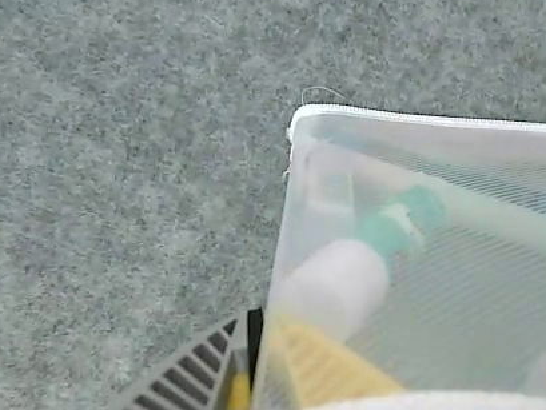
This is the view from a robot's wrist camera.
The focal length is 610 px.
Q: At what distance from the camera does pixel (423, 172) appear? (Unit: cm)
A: 19.7 cm
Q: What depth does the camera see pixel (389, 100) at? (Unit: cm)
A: 26.3 cm
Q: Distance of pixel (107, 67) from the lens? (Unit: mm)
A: 259 mm
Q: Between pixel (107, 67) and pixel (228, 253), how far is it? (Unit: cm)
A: 9.2 cm
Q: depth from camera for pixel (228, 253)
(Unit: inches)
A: 10.3 in
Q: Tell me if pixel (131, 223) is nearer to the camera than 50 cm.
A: yes
